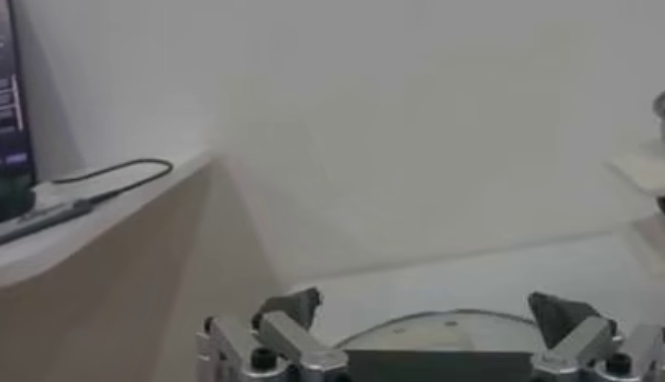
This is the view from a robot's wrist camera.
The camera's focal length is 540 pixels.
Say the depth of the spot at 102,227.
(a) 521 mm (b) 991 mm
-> a
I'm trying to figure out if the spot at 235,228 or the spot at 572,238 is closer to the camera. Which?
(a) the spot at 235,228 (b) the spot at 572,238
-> b
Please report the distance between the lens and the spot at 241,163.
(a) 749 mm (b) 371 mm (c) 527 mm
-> a
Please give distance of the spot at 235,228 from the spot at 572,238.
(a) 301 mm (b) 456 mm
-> b
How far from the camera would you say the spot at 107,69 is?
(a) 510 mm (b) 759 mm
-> b
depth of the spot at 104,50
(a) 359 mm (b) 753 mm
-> b
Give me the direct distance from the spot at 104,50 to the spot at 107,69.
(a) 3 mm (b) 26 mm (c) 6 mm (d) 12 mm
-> b
